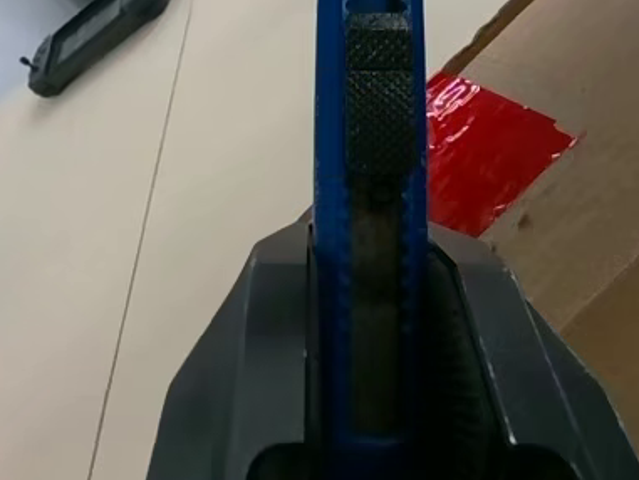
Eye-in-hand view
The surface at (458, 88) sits 208 millimeters from the camera.
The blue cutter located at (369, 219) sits 74 millimeters from the camera.
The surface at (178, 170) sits 419 millimeters from the camera.
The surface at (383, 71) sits 76 millimeters from the camera.
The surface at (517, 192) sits 168 millimeters from the camera.
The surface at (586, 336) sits 140 millimeters from the camera.
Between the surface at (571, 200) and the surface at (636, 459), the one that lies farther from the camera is the surface at (571, 200).
